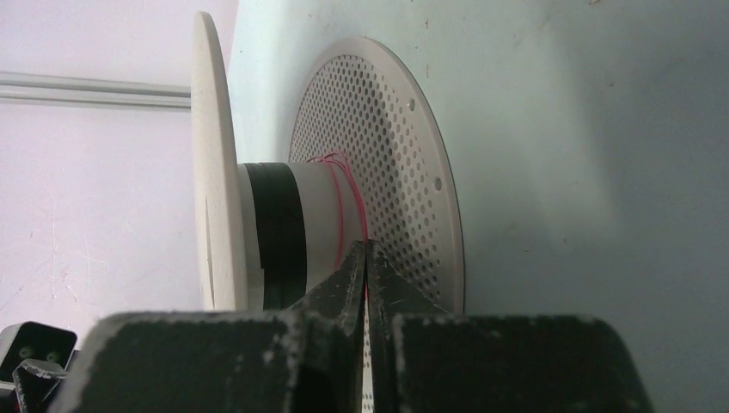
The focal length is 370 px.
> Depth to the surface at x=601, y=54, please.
72 millimeters
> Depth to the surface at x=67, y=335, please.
290 millimeters
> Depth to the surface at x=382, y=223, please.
150 millimeters
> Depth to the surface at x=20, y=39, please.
468 millimeters
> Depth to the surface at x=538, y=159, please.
86 millimeters
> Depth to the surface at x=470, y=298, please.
108 millimeters
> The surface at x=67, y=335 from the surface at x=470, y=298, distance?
333 millimeters
